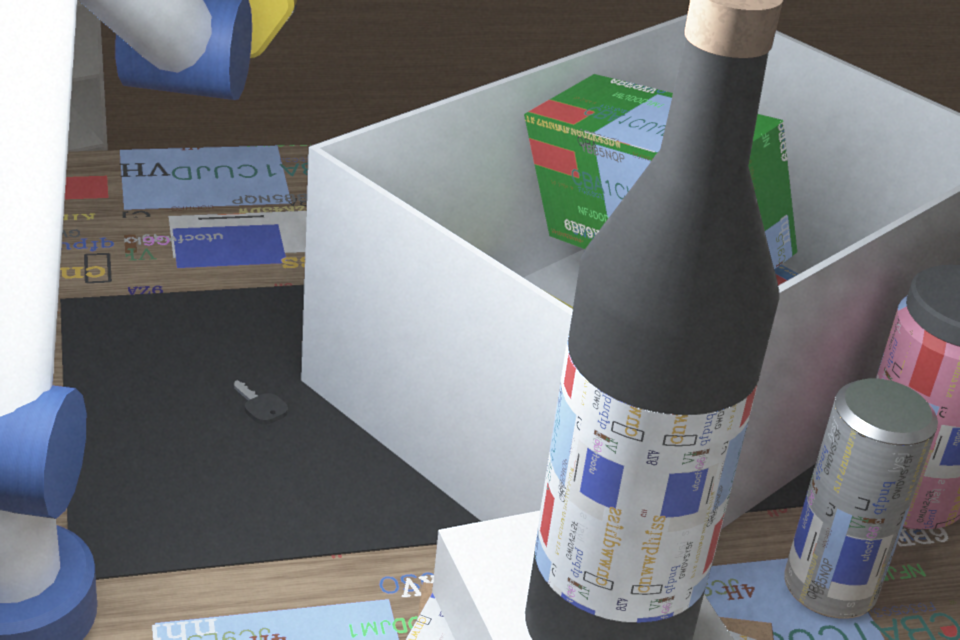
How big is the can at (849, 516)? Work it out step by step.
Physical span ≈ 13.8 cm
Edges: (816, 612), (897, 382)
Span in the image = √((897 − 816)² + (612 − 382)²) = 244 px
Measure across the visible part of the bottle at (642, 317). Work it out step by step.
Physical span ≈ 7.3 cm
Edges: (573, 306), (768, 337)
Span in the image = √((768 − 573)² + (337 − 306)²) = 197 px
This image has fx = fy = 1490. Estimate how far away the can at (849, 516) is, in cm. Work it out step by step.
Distance from the camera = focal length × physical span ÷ span in the image = 1490 × 13.8 ÷ 244 = 84.3 cm
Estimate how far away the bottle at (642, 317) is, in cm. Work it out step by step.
Distance from the camera = focal length × physical span ÷ span in the image = 1490 × 7.3 ÷ 197 = 55.2 cm
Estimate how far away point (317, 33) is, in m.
3.491
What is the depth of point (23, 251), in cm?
66.4
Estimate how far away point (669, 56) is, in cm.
106.9
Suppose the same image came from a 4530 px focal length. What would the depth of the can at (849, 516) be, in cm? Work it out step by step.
Distance from the camera = focal length × physical span ÷ span in the image = 4530 × 13.8 ÷ 244 = 256.2 cm
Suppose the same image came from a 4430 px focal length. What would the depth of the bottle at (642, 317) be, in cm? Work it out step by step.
Distance from the camera = focal length × physical span ÷ span in the image = 4430 × 7.3 ÷ 197 = 164.2 cm
